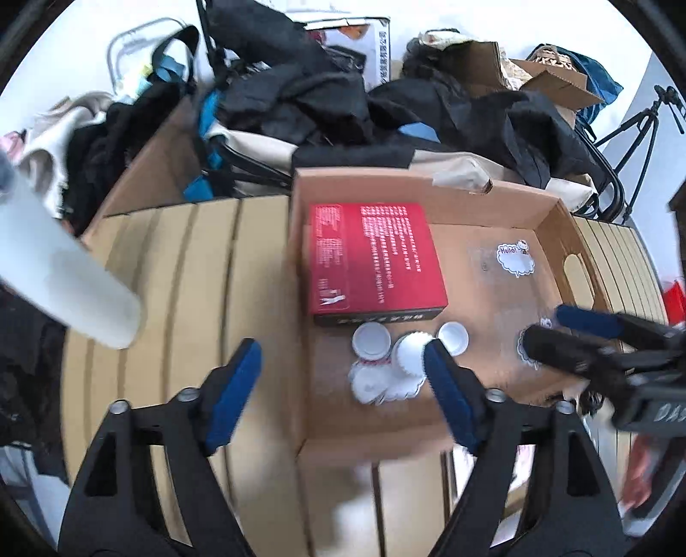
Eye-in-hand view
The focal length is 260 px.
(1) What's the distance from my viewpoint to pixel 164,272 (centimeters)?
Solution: 23.0
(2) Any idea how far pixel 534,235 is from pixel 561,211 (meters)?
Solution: 0.057
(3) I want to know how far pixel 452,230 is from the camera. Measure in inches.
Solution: 10.6
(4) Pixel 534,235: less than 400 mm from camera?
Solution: yes
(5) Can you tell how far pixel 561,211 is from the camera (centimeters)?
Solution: 22.9
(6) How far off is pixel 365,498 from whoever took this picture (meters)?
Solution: 0.149
